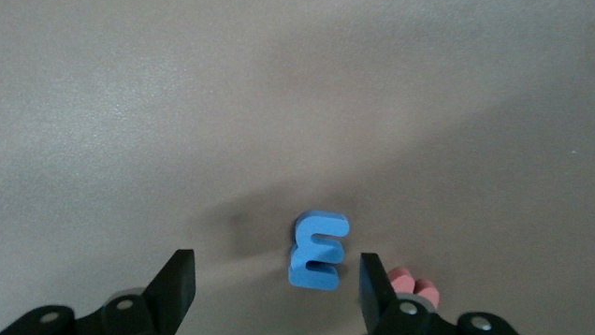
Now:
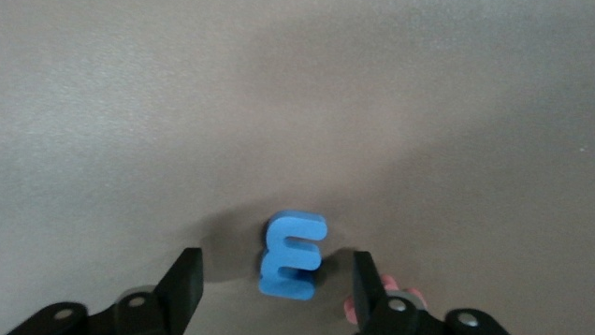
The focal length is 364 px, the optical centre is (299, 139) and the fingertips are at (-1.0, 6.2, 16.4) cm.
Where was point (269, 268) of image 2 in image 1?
[298, 262]
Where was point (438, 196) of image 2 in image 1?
[446, 195]
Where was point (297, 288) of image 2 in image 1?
[323, 280]
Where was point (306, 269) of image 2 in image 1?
[331, 262]
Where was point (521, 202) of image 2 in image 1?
[521, 200]
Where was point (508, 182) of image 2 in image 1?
[509, 181]
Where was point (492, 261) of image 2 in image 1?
[497, 254]
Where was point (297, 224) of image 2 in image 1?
[322, 222]
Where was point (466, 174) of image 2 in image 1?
[471, 175]
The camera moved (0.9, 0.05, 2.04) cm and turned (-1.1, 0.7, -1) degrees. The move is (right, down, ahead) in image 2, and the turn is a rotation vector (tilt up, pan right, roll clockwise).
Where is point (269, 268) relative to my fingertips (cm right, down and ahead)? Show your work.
Same point in image 1: (298, 262)
Lens distortion: small
With the camera's turn undone = (298, 262) rotated by (1.1, -0.7, 1) degrees = (292, 254)
Disparity in x = 292 - 269 = 23 px
Pixels from centre = 292 - 299 = -7 px
Depth = (focal length × move right - pixels from centre × move ahead) / disparity = (364 × 0.9 - (-7) × 2.04) / 23 = (327.6 - (-14.28)) / 23 = 341.88 / 23 = 14.9 cm
Right of the camera = (x - centre x) × depth / focal length = (269 - 299) × 14.9 / 364 = -1.2 cm
Down from the camera = (y - centre y) × depth / focal length = (268 - 139) × 14.9 / 364 = 5.3 cm
Offset = (right, down, depth) - fingertips = (-1.2, 5.3, 14.9) - (-1.0, 6.2, 16.4) = (-0.2, -0.9, -1.5) cm
Would closing now pinch that exact spot? maybe
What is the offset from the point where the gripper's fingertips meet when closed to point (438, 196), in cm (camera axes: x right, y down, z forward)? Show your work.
Same point in image 1: (446, 195)
Lens distortion: small
With the camera's turn undone = (446, 195) rotated by (1.1, -0.7, 1) degrees = (440, 190)
Disparity in y = 190 - 196 = -6 px, too small to triangulate
Depth ≈ 15.3 cm
Right of the camera = (x - centre x) × depth / focal length = (438 - 299) × 15.3 / 364 = 5.8 cm
Down from the camera = (y - centre y) × depth / focal length = (196 - 139) × 15.3 / 364 = 2.4 cm
Offset = (right, down, depth) - fingertips = (5.8, 2.4, 15.3) - (-1.0, 6.2, 16.4) = (6.8, -3.8, -1.1) cm
Would closing now pinch that exact spot? no
